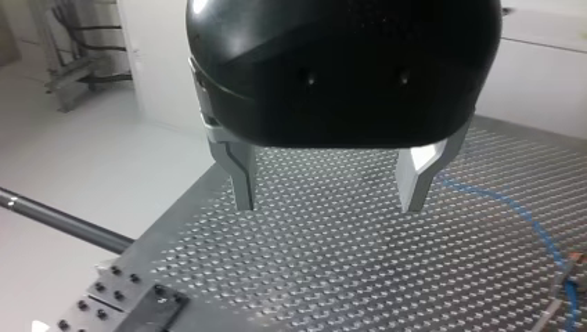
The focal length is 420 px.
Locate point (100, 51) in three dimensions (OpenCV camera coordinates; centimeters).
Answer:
(-102.0, -65.6, 217.7)

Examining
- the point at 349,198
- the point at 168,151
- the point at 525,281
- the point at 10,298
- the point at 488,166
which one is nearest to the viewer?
the point at 525,281

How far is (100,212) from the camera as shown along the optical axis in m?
1.61

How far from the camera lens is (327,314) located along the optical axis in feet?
1.74

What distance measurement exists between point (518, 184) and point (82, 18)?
2.16m

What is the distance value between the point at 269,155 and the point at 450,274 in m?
0.38

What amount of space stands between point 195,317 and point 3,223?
1443 millimetres

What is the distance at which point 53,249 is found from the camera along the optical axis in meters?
1.49

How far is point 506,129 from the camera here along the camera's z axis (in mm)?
898

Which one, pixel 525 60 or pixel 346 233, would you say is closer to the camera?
pixel 346 233

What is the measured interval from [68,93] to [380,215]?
6.661 feet

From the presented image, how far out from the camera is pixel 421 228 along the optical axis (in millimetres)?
657

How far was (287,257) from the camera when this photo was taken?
59.9 cm

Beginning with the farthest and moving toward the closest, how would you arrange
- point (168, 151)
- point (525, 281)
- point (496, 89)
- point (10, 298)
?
point (168, 151), point (10, 298), point (496, 89), point (525, 281)

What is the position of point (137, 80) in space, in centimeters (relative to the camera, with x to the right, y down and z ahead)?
(-73.6, -45.1, 193.6)

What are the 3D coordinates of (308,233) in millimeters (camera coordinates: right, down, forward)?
(15, 82, 638)

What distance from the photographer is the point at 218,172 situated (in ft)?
2.44

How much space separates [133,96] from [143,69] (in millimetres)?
469

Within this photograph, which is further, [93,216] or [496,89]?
[93,216]

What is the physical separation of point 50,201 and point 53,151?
0.34 m

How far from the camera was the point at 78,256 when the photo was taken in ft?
4.84

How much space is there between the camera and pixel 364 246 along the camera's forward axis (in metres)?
0.62
